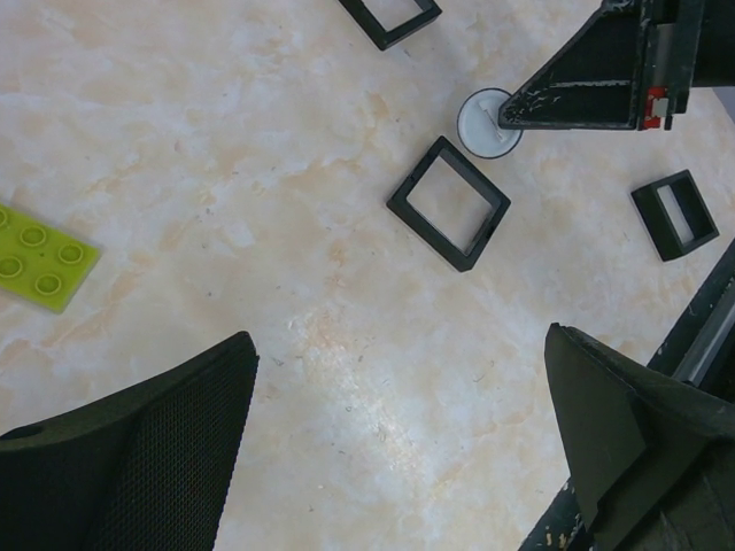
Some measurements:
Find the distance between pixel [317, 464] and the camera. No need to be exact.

26 centimeters

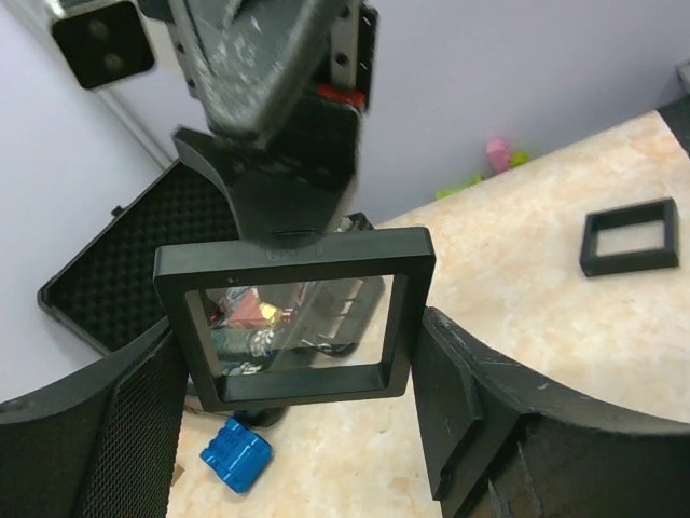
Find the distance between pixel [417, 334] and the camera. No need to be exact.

14 centimeters

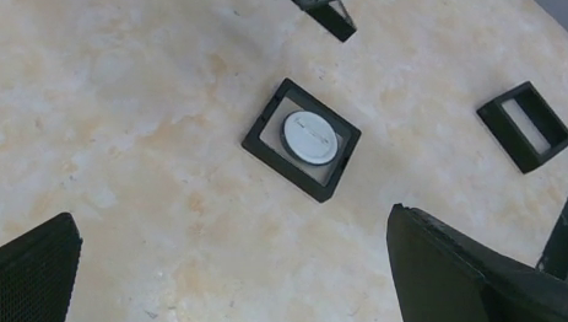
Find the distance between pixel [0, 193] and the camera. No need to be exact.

27 centimeters

